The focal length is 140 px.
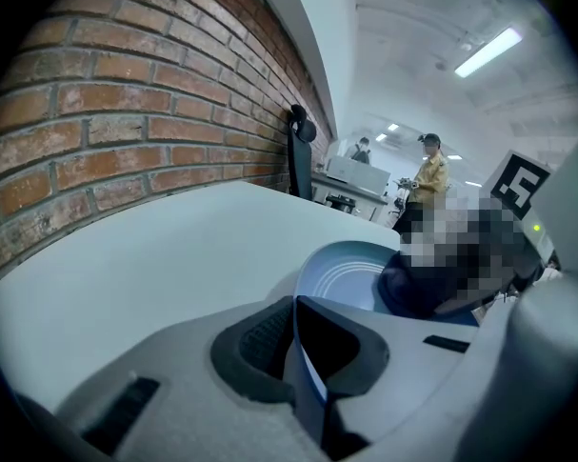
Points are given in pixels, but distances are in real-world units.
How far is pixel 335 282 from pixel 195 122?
0.457 meters

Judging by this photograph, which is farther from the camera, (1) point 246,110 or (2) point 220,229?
(1) point 246,110

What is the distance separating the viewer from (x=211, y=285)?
0.478 ft

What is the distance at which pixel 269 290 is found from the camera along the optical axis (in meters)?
0.160

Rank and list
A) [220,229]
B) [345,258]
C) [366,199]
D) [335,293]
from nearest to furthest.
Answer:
[335,293], [345,258], [220,229], [366,199]

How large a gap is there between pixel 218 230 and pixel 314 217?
232 mm

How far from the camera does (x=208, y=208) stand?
291mm

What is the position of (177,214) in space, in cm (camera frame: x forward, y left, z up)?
(24.1, 21.6, 3.0)

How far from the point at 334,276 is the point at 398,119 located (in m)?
3.293

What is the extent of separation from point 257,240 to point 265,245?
0.017 metres

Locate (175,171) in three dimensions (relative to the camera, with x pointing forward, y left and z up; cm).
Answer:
(28.6, 27.7, 14.2)

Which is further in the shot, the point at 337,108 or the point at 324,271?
the point at 337,108

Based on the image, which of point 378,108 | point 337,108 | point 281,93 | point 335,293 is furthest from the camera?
point 378,108

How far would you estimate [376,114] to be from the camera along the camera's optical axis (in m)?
1.948

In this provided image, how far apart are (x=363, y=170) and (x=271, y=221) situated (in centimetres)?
137.1

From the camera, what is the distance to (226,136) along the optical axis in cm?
38.5

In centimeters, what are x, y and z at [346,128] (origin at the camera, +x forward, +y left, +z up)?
(225.1, -106.7, 194.3)

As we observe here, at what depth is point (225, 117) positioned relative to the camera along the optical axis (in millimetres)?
346

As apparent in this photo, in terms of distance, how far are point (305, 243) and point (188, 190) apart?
342mm

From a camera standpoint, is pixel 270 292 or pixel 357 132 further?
pixel 357 132

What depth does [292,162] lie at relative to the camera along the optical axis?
0.608m

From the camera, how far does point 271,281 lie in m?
0.171

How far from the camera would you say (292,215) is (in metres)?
0.349
